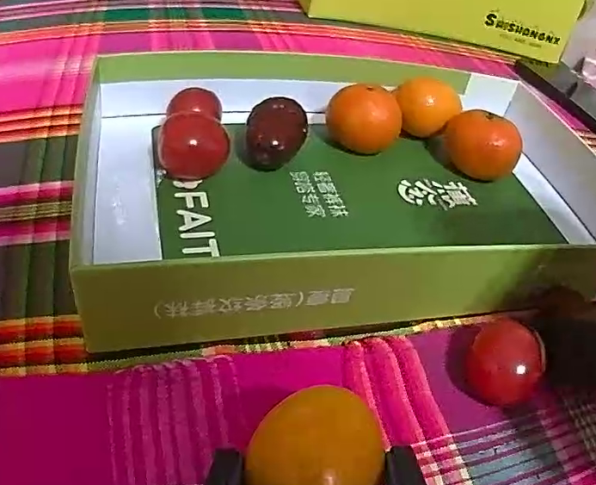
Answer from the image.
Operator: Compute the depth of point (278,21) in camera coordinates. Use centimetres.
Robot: 40.8
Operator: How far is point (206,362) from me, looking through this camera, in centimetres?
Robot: 15.8
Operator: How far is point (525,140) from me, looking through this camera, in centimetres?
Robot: 29.9
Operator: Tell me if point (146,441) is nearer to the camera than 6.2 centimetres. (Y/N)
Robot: N
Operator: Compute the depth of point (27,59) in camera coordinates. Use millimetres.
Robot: 304
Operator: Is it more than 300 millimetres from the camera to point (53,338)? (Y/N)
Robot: N
